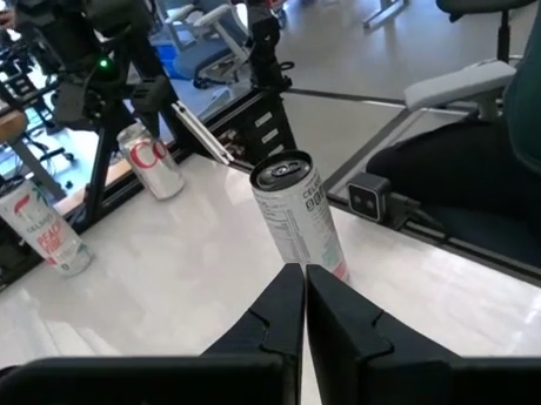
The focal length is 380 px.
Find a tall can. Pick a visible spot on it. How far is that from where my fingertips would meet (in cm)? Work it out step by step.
Where the fingertips would meet: pixel (302, 281), depth ~ 11.0 cm
Tall can: pixel (19, 204), depth ~ 50.2 cm
Forward = object depth - fingertip depth = 50.2 - 11.0 = 39.2 cm
Right of the fingertips ~ -33.9 cm
Down from the fingertips ~ -3.2 cm
Total distance = sqrt(forward**2 + right**2 + down**2) = sqrt(39.2**2 + (-33.9)**2 + (-3.2)**2) = 51.9 cm
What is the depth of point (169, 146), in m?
0.777
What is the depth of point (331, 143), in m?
2.363
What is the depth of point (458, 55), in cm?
256.5
